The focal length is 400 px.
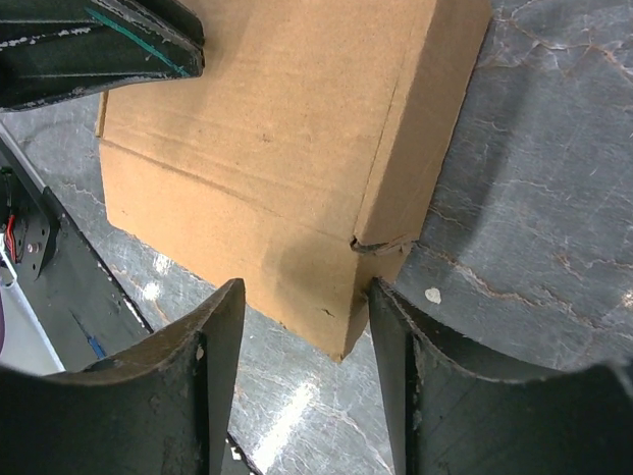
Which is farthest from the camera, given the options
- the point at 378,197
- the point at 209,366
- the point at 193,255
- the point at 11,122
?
the point at 11,122

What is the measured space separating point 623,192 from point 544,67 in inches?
2.01

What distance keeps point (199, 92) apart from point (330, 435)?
0.175 metres

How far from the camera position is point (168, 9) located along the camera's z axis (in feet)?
0.512

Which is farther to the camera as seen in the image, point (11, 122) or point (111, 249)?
point (11, 122)

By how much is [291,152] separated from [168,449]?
0.103 meters

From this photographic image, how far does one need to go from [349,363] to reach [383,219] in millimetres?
88

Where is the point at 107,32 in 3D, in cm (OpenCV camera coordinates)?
(-7.4, -7.3, 13.9)

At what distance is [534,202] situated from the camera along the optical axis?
145 millimetres

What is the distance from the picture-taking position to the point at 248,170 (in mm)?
157

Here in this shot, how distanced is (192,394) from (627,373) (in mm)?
73

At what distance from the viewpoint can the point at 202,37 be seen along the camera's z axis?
168mm

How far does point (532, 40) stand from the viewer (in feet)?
0.473

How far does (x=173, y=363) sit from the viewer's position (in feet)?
0.246

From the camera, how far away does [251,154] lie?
156 mm

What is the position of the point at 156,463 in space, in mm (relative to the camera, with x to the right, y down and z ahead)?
(-27, 38, 66)

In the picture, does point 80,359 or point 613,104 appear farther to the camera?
point 80,359

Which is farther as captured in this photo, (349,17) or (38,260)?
(38,260)

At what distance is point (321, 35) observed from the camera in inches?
5.33

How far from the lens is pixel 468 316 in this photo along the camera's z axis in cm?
15.9

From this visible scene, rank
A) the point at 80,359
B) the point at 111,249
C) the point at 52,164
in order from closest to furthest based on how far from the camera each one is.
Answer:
the point at 111,249, the point at 80,359, the point at 52,164

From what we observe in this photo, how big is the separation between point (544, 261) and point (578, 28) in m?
0.081

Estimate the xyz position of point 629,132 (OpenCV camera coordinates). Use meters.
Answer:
(0.101, -0.034, 0.129)
